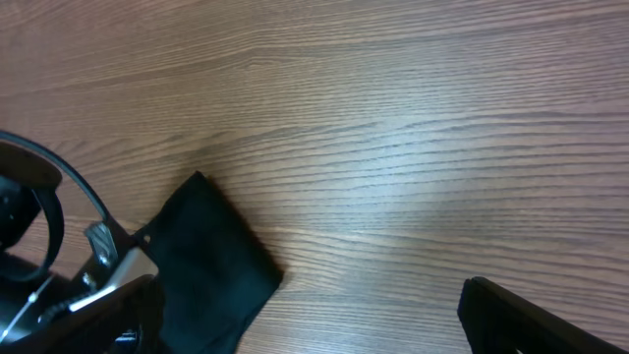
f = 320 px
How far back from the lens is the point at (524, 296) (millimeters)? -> That's 302 millimeters.
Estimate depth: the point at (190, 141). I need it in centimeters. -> 43.0 centimeters or so.
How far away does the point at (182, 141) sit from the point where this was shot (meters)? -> Roughly 0.434 meters.
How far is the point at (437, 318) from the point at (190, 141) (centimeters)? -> Roughly 36.7 centimeters.
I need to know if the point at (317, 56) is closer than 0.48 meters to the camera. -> yep
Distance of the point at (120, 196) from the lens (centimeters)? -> Maybe 47.0 centimeters.
